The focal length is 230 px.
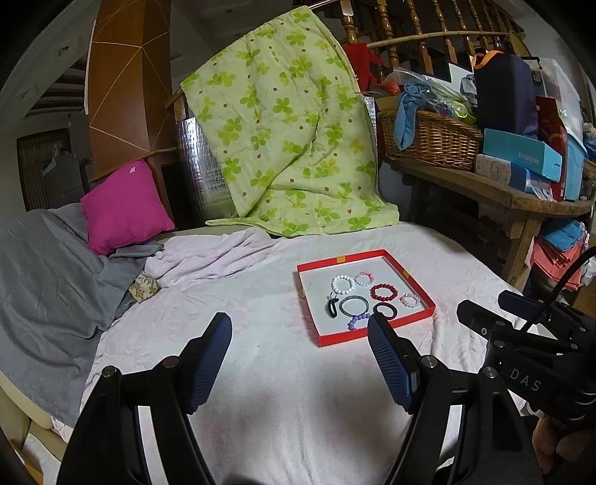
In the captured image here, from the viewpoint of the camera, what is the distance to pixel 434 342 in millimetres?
362

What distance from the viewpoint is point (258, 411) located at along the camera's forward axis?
0.997 feet

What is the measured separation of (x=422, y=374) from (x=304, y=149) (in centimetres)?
107.9

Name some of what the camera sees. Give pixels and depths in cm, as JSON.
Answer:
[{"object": "shallow red tray", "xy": [397, 287], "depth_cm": 52.7}]

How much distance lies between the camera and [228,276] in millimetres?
706

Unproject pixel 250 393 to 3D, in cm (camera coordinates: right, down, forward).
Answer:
(-8.0, 23.5, 33.5)

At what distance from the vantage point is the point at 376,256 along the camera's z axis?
2.126ft

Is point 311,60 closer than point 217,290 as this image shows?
No

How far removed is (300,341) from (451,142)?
0.85 m

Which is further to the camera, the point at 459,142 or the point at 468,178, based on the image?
the point at 459,142

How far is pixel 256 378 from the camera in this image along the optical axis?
362 millimetres

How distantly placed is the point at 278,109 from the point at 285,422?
1093mm

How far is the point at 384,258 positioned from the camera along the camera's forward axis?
64.2 cm

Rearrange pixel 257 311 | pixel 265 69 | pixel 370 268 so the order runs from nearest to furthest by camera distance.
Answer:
pixel 257 311
pixel 370 268
pixel 265 69

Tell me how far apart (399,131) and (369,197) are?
1.326 feet

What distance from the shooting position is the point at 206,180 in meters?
1.08

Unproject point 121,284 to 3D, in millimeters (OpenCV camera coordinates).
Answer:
(-580, 94, 582)

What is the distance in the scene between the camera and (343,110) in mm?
919
